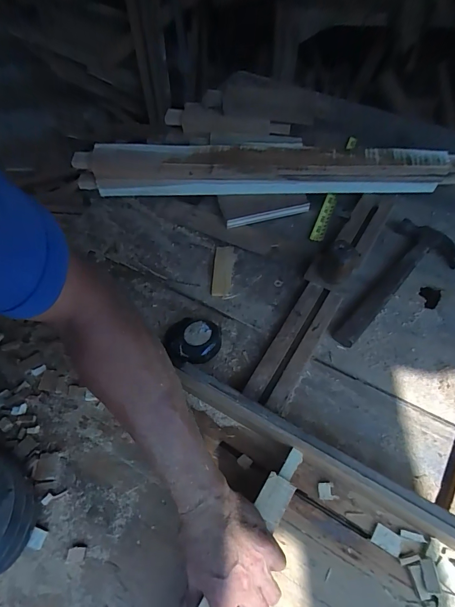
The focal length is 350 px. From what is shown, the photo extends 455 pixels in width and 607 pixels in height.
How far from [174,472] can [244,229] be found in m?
0.46

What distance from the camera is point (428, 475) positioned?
41.8cm

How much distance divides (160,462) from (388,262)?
481mm

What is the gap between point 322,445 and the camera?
1.293 ft

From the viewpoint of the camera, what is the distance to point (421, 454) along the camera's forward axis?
0.43 meters

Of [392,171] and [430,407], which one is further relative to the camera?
[392,171]

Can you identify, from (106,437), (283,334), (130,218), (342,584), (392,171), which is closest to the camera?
(342,584)

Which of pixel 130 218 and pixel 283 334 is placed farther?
pixel 130 218

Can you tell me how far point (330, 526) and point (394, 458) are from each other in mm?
120

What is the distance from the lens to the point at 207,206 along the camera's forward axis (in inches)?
27.30

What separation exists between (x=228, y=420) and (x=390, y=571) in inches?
9.83

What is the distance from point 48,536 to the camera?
0.39 m

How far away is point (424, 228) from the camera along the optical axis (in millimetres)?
616

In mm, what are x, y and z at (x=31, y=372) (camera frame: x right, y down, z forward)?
(-293, 104, 512)

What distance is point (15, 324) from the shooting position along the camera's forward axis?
0.56 m

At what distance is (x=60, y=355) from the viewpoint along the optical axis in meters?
0.53

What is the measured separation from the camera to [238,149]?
0.66 meters

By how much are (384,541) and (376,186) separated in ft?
1.85

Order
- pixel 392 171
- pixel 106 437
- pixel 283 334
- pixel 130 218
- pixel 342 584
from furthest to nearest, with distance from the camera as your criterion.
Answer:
1. pixel 130 218
2. pixel 392 171
3. pixel 283 334
4. pixel 106 437
5. pixel 342 584

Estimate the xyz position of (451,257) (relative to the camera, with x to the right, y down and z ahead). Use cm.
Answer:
(37.0, -7.4, 59.8)

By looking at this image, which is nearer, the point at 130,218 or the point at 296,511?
the point at 296,511

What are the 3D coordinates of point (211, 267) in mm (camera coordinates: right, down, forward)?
(-28, -60, 617)

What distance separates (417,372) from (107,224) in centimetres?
59.1
